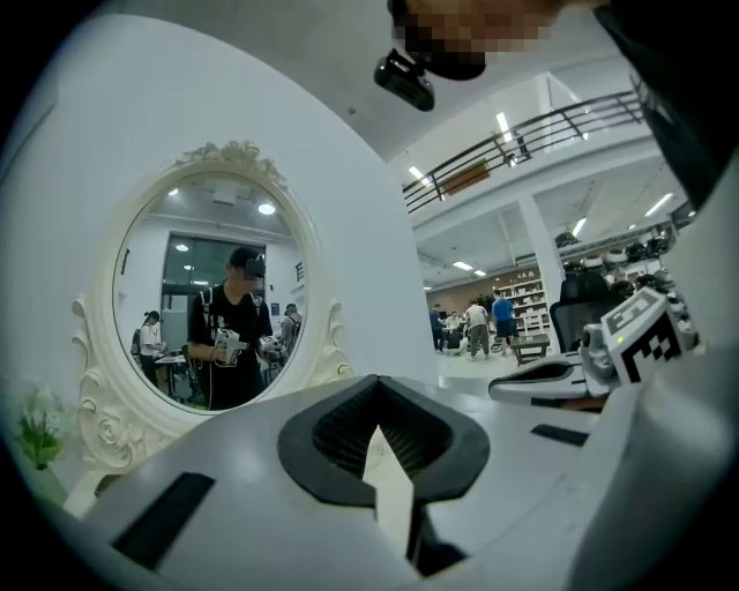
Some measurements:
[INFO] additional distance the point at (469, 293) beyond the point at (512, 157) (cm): 317.6
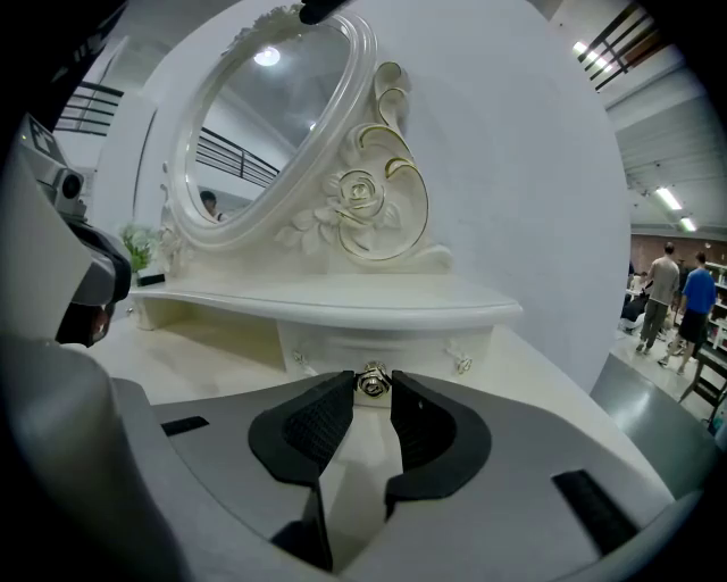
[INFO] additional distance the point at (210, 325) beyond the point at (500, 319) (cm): 14.8
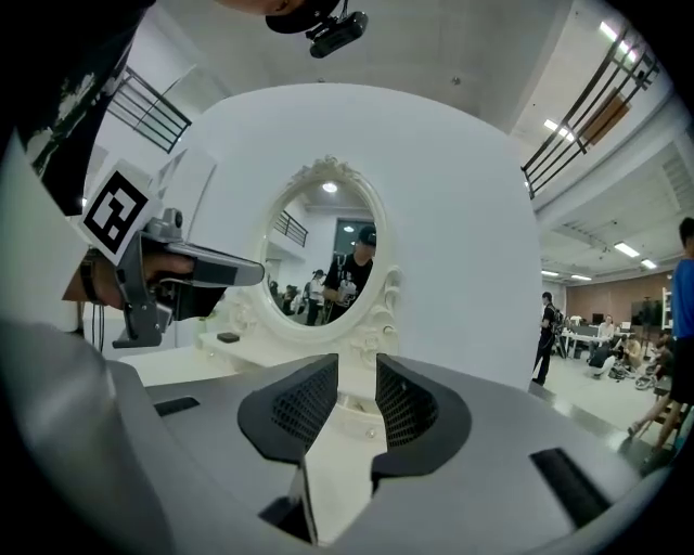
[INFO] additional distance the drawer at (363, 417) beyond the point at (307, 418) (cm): 20.1
